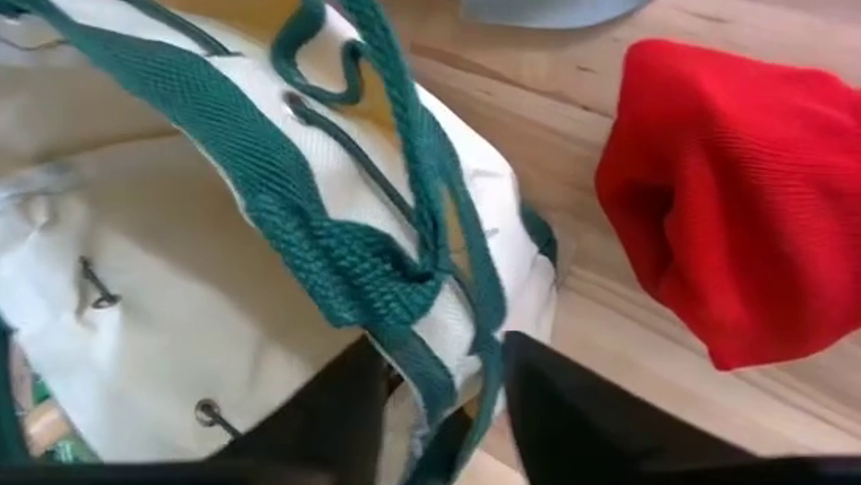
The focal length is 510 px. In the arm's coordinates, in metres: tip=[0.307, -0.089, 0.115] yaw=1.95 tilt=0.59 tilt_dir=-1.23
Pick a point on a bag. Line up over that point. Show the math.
Bag: at (181, 287)
Going straight down, the gripper lands at: (453, 347)
Offset right in the picture: about -0.138 m
Offset up in the picture: about -0.026 m (as if seen from straight overhead; perspective puts the point's pixel above the landing spot)
Picture right, in the arm's axes = (cos(yaw), sin(yaw)) = (cos(1.95), sin(1.95)) = (-0.370, 0.929)
Picture up, in the arm's axes = (-sin(yaw), cos(yaw)) = (-0.929, -0.370)
Move = offset right * picture right + offset up * picture up = -0.138 * (-0.370, 0.929) + (-0.026) * (-0.929, -0.370) = (0.075, -0.119) m
New position = tip + move = (0.307, -0.089) + (0.075, -0.119) = (0.382, -0.208) m
Length of the move = sqrt(0.075^2 + (-0.119)^2) = 0.141 m
Lined up before the move (within 0.02 m)? 0.141 >= 0.02, so no
